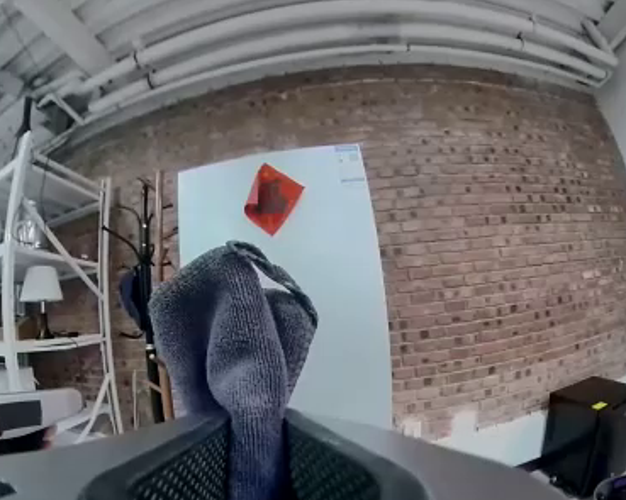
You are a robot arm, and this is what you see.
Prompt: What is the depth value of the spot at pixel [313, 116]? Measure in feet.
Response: The spot at pixel [313, 116] sits about 4.7 feet away.

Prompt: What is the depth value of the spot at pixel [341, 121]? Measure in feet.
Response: The spot at pixel [341, 121] sits about 4.6 feet away.

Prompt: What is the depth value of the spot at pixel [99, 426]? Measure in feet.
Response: The spot at pixel [99, 426] sits about 3.3 feet away.

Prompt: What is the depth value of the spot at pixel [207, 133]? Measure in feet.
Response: The spot at pixel [207, 133] sits about 4.6 feet away.

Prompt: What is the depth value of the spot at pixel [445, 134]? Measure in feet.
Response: The spot at pixel [445, 134] sits about 4.6 feet away.

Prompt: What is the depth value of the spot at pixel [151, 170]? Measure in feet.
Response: The spot at pixel [151, 170] sits about 4.5 feet away.

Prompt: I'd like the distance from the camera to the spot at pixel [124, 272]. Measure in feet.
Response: It's about 4.0 feet away.

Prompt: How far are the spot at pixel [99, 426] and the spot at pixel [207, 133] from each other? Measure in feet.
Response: 6.5 feet

